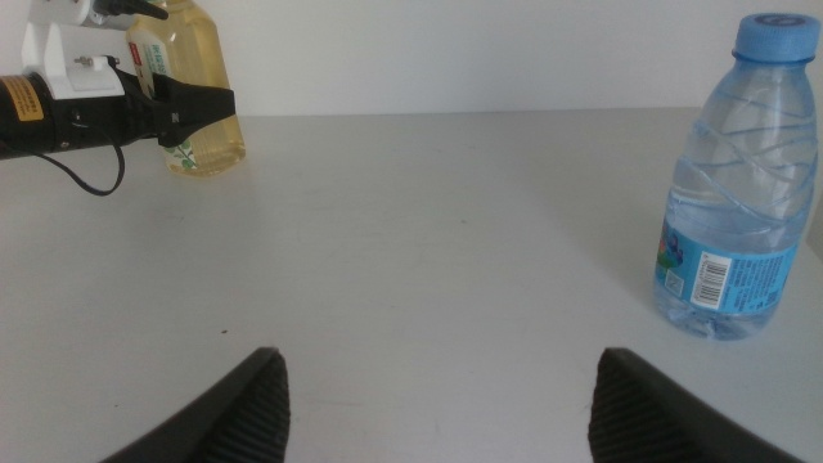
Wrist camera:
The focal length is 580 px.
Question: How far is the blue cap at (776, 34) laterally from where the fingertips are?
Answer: Estimate: 14.7 centimeters right.

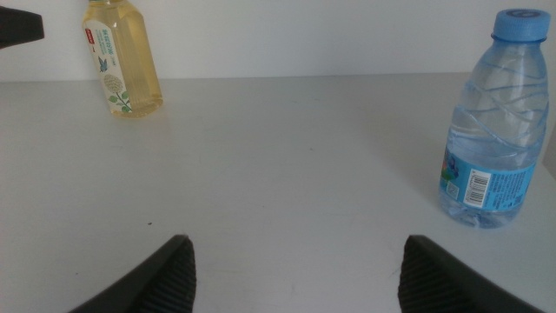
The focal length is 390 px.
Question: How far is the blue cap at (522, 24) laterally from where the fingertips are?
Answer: Estimate: 14.6 centimeters right.

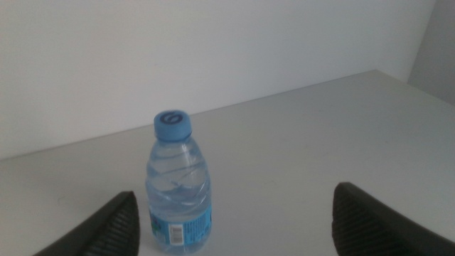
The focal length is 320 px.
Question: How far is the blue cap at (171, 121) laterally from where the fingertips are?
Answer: Estimate: 5.2 centimeters left.

